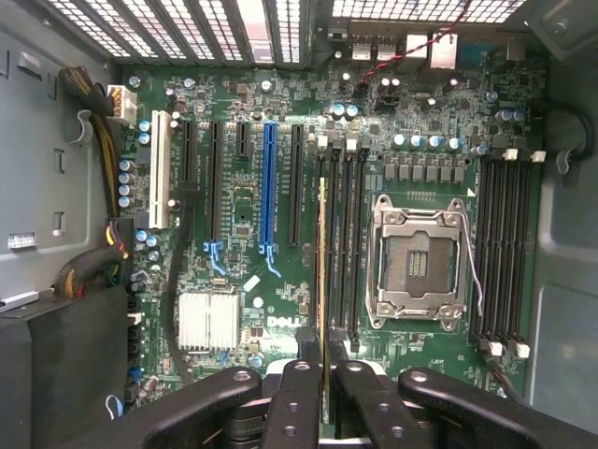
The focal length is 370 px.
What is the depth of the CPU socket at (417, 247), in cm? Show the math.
Physical size ≈ 8.2 cm
Opposite edges: (415, 318), (419, 209)
Size in the image = sqrt((419 - 415)^2 + (318 - 209)^2) = 109 px
Distance from the camera = focal length * physical size / size in the image = 370 * 8.2 / 109 = 27.8 cm
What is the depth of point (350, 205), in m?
0.278
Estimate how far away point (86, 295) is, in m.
0.221
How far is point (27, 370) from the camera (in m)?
0.169
